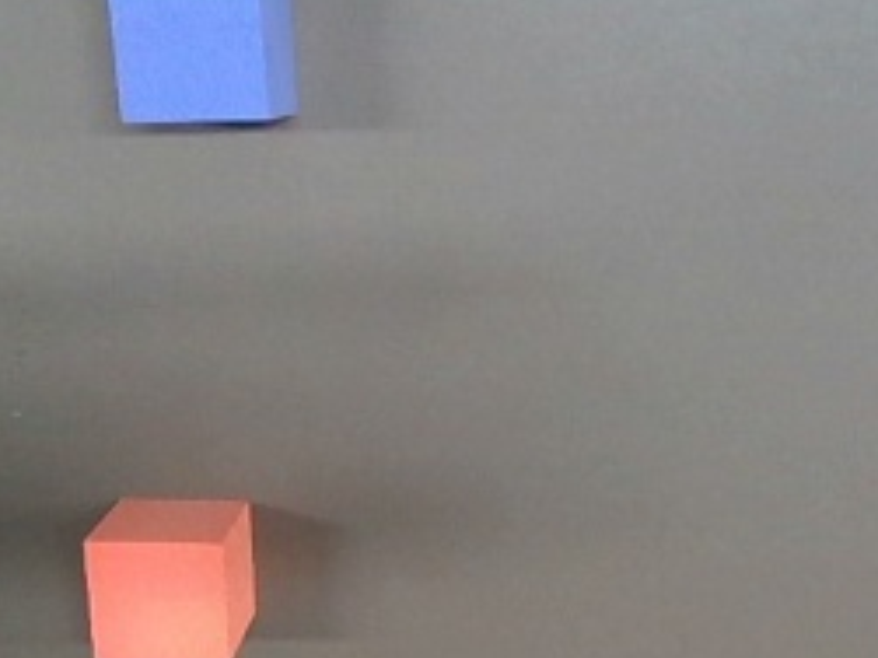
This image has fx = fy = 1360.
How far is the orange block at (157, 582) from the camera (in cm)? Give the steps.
Physical size ≈ 7.2 cm
Edge pixels: (89, 582), (253, 582)
Apparent size = 253 - 89 = 164 px
Distance from the camera = focal length * physical size / apparent size = 1360 * 7.2 / 164 = 59.7 cm
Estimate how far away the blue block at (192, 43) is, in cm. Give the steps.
Physical size ≈ 7.0 cm
Edge pixels: (112, 46), (290, 40)
Apparent size = sqrt((290 - 112)^2 + (46 - 40)^2) = 178 px
Distance from the camera = focal length * physical size / apparent size = 1360 * 7.0 / 178 = 53.5 cm
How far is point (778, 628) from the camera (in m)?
0.679
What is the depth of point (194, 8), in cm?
53.0
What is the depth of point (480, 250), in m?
0.620
